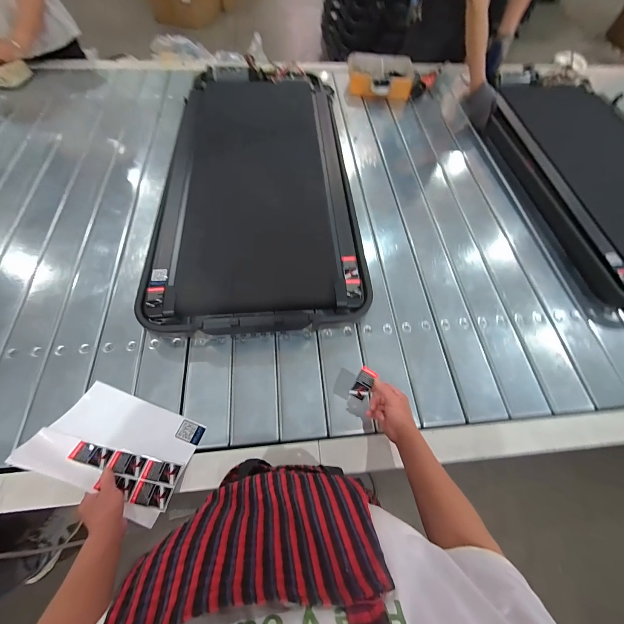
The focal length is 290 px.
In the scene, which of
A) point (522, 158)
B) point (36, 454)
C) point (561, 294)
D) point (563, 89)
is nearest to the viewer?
point (36, 454)

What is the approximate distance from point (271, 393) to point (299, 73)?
1.233 m

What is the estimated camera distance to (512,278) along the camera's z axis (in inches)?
31.34

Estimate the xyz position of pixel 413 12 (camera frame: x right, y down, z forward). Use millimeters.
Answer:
(474, -1399, 1335)

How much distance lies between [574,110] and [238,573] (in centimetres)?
191.0

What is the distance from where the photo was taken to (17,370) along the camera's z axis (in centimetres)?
62.3

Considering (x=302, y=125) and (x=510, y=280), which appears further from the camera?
(x=302, y=125)

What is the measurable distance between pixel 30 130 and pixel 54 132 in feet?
0.293

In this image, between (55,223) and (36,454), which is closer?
(36,454)

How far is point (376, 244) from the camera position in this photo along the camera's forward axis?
2.787 feet

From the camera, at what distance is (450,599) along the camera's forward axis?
0.196 meters

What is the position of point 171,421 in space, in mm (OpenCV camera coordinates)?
(-288, 224, 585)

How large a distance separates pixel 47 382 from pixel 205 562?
0.644m

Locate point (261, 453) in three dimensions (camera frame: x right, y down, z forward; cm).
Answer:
(-9.9, 28.0, 56.8)

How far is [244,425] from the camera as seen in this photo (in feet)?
1.945

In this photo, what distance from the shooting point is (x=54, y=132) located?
1.050m

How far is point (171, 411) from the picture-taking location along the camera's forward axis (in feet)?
1.956

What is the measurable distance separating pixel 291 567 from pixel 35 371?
28.37 inches

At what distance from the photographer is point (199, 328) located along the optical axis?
606mm

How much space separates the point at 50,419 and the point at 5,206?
732 millimetres

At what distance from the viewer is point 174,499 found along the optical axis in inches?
20.32

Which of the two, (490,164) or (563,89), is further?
(563,89)

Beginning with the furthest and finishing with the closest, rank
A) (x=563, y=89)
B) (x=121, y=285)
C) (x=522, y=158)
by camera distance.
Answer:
(x=563, y=89)
(x=522, y=158)
(x=121, y=285)
